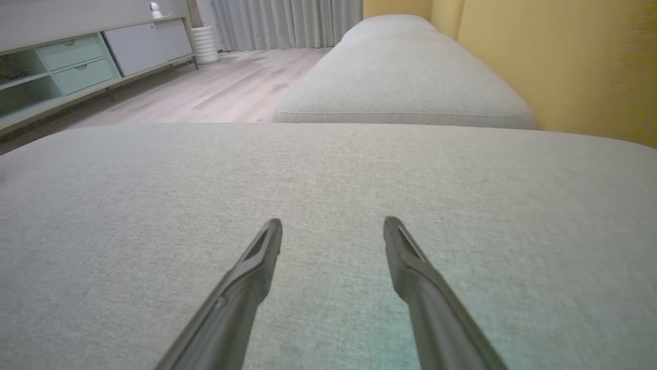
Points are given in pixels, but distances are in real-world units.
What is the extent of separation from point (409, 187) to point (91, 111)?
8.237 feet

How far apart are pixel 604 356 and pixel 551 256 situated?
6.1 centimetres

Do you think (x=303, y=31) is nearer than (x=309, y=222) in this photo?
No

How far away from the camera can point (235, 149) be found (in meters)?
0.301

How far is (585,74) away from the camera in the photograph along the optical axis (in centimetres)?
40.2

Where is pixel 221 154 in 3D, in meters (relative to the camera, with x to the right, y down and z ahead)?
(-0.124, -0.059, 0.291)

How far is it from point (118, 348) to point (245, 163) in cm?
18.4

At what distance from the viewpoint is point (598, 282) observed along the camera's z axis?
14.5 cm

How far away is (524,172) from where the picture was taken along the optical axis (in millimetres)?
233

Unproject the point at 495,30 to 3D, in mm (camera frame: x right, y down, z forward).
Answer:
(519, -547, 762)

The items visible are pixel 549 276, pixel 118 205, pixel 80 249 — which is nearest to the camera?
pixel 549 276

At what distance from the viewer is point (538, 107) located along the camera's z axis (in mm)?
510

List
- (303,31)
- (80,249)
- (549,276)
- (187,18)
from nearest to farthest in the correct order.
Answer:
(549,276)
(80,249)
(187,18)
(303,31)

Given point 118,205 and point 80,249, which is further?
point 118,205

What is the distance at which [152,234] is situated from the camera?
0.644 ft

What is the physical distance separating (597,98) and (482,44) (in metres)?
0.627

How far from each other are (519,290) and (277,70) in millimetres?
2658

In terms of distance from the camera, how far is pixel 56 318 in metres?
0.152

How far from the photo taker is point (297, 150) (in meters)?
0.284

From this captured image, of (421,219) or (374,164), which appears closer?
(421,219)

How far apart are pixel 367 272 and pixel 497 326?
0.074 meters

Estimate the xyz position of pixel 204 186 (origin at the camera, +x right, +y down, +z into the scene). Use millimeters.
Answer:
(-118, -18, 239)

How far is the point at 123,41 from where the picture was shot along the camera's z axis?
72.57 inches
